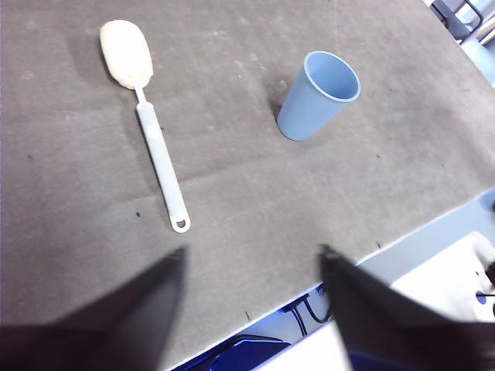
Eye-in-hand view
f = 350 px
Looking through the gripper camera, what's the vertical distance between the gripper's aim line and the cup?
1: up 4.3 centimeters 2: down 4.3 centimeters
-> 1
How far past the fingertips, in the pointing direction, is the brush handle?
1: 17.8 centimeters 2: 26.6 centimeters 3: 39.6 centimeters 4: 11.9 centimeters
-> 2
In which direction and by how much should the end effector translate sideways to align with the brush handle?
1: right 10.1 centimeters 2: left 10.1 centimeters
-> 2
